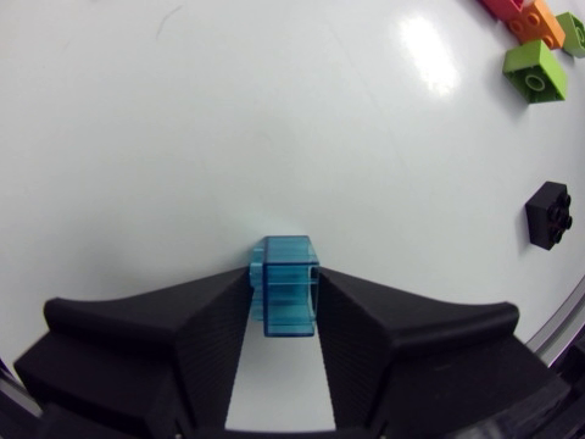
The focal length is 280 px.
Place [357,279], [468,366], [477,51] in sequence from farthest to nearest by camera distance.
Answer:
[477,51], [357,279], [468,366]

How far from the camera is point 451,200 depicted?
0.404 ft

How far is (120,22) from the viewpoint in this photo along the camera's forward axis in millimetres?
90

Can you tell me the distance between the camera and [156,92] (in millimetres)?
102

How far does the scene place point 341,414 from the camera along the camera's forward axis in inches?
2.64

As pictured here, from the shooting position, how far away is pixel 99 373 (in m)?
0.033

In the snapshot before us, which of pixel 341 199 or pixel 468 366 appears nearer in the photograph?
pixel 468 366

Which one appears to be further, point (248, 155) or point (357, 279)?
point (248, 155)

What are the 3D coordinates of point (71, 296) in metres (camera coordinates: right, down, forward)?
(-0.131, 0.050, 0.122)

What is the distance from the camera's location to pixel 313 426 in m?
0.156

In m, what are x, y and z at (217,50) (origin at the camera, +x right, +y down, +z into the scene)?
(-0.032, -0.072, 0.100)

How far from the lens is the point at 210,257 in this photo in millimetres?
121

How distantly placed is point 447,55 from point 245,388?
215 mm

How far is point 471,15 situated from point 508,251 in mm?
144

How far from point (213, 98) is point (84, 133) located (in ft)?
0.228

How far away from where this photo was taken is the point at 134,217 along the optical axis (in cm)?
11.4

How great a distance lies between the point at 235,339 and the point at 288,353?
0.205ft

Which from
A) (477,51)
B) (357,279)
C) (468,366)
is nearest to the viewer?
(468,366)

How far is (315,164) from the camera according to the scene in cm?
11.4

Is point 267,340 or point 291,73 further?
point 267,340

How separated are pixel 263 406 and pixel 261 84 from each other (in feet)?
0.595

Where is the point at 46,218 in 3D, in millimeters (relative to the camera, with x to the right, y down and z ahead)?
(-138, 3, 110)

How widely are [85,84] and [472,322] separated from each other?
0.169m
